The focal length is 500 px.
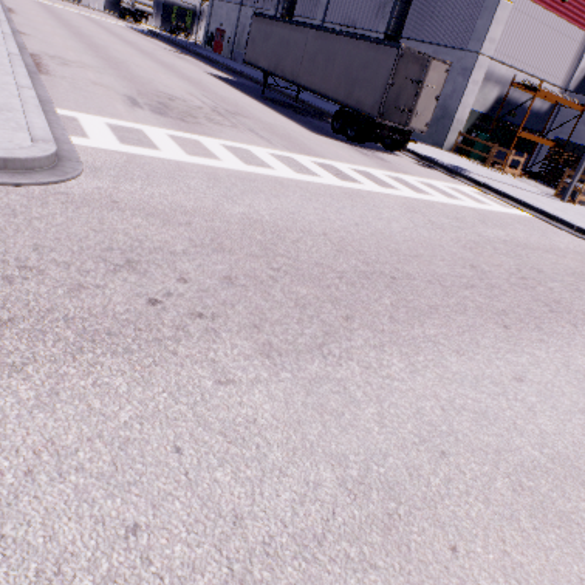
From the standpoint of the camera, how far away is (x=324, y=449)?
3805mm

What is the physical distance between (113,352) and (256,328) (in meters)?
1.48

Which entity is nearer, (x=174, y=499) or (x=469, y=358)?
(x=174, y=499)

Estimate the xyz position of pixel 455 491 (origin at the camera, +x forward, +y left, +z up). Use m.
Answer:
(3.76, -1.27, -1.55)

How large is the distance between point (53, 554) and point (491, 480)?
3.20 meters

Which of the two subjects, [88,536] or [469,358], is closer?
[88,536]

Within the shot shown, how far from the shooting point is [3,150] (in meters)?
7.13

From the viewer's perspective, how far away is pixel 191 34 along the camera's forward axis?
262 ft

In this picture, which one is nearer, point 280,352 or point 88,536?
point 88,536

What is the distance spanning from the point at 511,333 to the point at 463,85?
2257 cm

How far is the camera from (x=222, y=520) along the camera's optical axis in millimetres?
3014

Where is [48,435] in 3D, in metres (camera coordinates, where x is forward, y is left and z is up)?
(3.27, 1.58, -0.94)

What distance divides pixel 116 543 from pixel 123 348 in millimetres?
1866

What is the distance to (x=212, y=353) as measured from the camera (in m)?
4.57

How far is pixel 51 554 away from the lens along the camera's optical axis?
2586 mm

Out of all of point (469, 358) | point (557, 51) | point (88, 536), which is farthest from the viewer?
point (557, 51)

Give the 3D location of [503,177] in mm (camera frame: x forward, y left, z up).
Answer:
(23340, -10120, 5463)

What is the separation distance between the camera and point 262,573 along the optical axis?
109 inches

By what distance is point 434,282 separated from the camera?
7.98 metres

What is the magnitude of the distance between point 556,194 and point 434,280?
17.3 metres

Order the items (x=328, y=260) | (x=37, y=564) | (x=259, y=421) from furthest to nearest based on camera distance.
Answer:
(x=328, y=260)
(x=259, y=421)
(x=37, y=564)

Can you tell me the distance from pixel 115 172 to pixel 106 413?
602 centimetres

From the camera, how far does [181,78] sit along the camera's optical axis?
24.8 m
